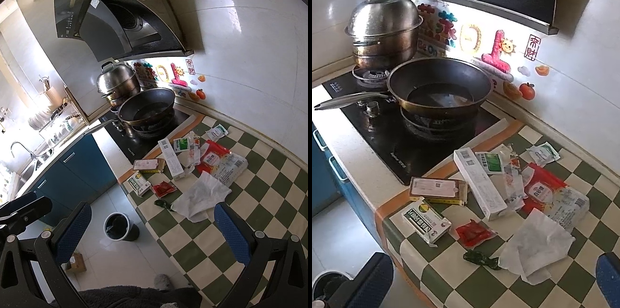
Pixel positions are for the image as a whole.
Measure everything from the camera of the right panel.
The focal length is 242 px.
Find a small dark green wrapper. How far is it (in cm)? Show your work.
Location: (480, 260)
Edge pixels: (464, 253), (498, 265)
Apparent size = sqrt((498 - 464)^2 + (265 - 253)^2) = 36 px
Actual size: about 8.2 cm
Depth = focal length * actual size / apparent size = 242 * 8.2 / 36 = 55.1 cm
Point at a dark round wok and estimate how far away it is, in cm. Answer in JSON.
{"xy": [439, 84], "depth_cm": 81.9}
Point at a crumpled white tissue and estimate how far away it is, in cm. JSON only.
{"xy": [538, 248], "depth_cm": 57.2}
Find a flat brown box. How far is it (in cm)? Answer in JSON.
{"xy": [439, 190], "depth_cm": 60.7}
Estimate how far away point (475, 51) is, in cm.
81.3
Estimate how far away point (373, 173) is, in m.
0.60
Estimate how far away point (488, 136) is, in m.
0.78
